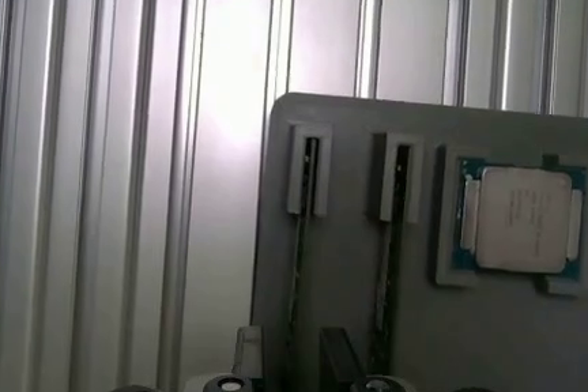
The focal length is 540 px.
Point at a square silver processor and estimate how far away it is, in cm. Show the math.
Position in the image: (526, 203)
Edge pixels: (520, 272), (525, 170)
Span in the image = sqrt((525 - 520)^2 + (272 - 170)^2) = 102 px
True span ≈ 4.2 cm
Distance from the camera = focal length * true span / span in the image = 540 * 4.2 / 102 = 22.2 cm
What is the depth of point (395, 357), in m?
0.230
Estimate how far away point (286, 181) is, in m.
0.233
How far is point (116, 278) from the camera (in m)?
0.240
